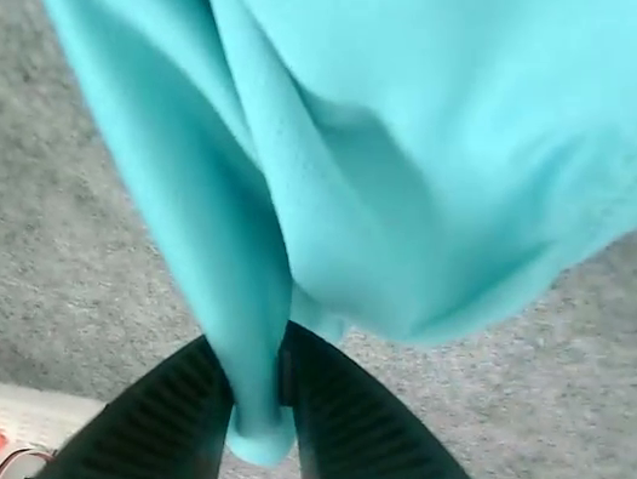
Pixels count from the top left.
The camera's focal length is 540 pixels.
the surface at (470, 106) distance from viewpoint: 0.103 m
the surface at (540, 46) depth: 0.095 m
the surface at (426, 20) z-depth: 0.095 m
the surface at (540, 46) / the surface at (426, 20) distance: 0.020 m
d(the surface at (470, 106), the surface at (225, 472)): 0.216 m
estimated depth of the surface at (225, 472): 0.256 m
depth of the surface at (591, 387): 0.159 m
